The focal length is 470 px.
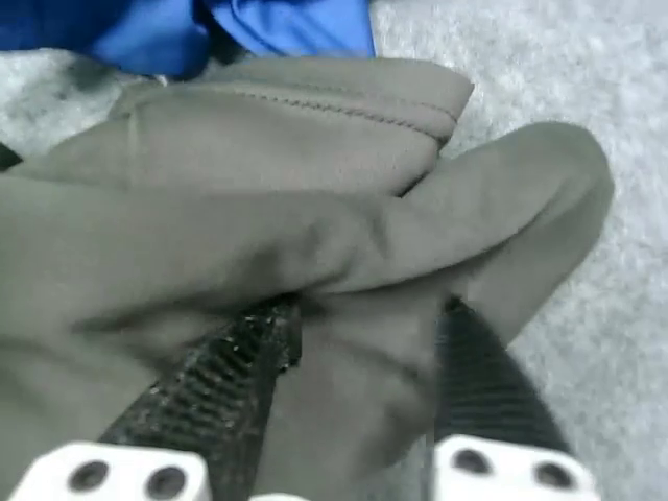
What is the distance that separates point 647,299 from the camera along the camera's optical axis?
0.496 ft

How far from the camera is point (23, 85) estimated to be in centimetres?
14.6

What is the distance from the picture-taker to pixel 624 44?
153 millimetres

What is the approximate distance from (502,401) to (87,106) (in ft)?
0.465

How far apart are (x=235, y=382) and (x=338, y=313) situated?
0.132ft

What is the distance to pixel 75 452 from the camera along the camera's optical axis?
7.6cm

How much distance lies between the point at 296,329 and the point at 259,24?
88 mm

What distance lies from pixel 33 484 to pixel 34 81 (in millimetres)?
124

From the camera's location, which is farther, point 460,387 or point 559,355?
point 559,355

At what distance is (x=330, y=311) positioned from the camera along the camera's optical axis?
0.432 ft

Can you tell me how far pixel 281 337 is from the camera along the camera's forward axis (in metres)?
0.122

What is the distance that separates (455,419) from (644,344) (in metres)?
0.100

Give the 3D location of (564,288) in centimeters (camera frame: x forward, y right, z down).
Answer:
(15.0, 7.4, 1.4)

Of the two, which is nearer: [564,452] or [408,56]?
[564,452]

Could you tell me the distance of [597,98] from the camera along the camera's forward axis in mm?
153

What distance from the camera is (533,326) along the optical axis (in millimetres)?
149

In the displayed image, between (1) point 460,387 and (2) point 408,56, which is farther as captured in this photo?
(2) point 408,56

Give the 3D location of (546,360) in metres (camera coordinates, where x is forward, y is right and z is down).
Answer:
(0.149, 0.068, 0.036)

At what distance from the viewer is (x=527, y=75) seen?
15.3 cm

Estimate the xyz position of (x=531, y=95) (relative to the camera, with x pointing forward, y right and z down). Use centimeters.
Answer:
(15.2, 6.5, -4.8)
